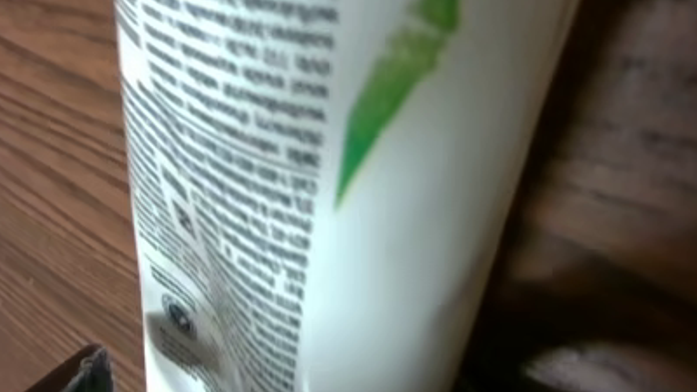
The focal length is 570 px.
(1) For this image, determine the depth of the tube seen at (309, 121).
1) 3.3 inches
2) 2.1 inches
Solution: 2
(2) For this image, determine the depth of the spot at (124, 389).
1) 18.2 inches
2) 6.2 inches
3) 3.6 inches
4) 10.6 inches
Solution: 2
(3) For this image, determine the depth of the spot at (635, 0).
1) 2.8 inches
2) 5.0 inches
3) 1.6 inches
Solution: 1
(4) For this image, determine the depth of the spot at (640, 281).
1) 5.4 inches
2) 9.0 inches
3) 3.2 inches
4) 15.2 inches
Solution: 3
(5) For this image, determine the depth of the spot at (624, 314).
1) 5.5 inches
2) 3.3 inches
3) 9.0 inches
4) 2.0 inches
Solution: 2
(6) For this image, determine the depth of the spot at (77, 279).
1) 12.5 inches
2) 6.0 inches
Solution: 2
